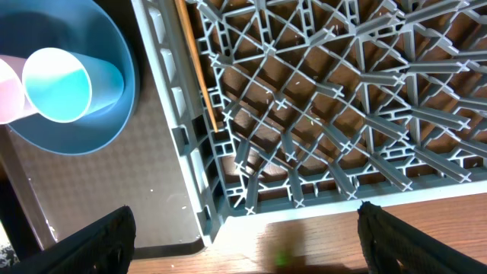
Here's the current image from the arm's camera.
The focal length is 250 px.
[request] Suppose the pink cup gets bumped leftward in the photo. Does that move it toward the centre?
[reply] No
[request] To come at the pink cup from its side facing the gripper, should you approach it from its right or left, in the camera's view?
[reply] Right
